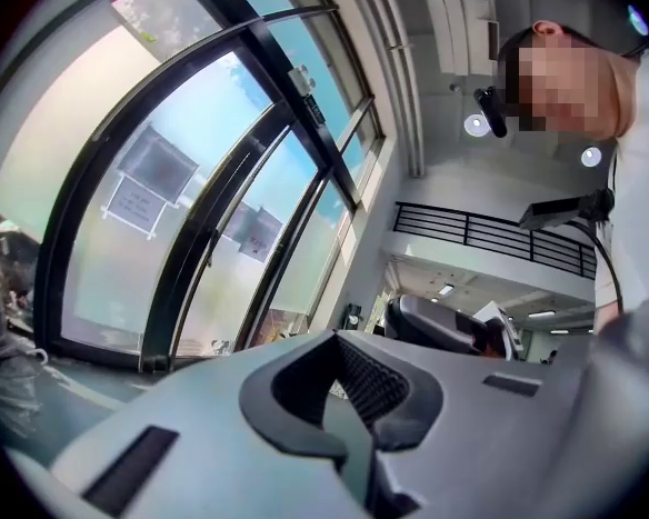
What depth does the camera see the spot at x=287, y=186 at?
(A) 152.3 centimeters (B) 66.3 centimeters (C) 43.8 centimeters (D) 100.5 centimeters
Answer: (A)
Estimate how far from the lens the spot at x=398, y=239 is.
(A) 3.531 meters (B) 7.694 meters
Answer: (A)
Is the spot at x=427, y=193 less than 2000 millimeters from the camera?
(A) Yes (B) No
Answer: (B)
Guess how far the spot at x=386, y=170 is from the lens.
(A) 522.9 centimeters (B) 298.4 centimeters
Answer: (B)
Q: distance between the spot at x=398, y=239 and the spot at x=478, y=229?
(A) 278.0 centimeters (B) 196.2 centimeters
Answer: (B)
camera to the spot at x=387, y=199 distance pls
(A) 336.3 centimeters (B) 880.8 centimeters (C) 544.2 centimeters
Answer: (A)
